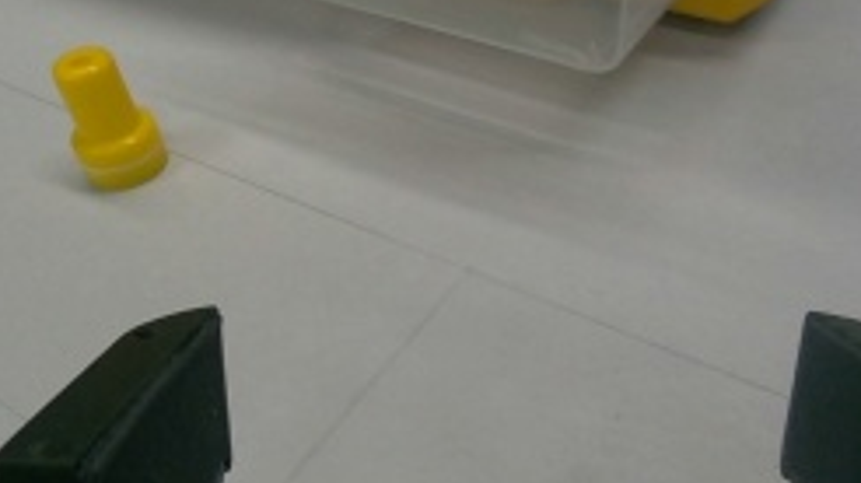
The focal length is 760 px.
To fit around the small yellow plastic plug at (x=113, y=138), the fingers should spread 0.020 meters.
